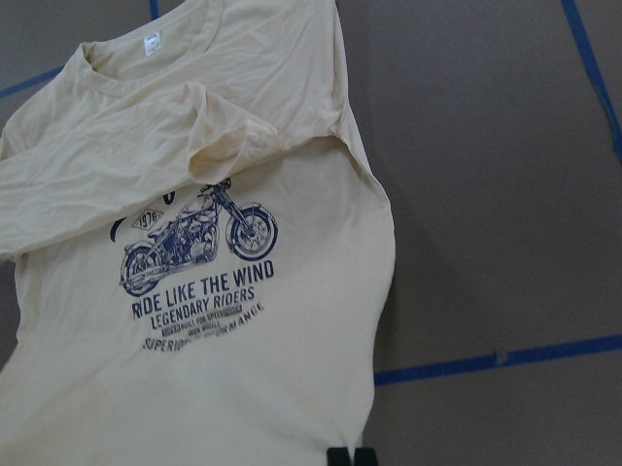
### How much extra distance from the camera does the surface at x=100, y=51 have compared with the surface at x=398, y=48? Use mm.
about 73 millimeters

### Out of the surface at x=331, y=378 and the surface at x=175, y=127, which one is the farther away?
the surface at x=175, y=127

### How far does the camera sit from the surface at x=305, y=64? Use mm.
about 407 millimeters

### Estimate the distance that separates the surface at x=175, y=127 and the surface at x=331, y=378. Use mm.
about 275 millimeters

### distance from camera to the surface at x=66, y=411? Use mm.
about 435 millimeters

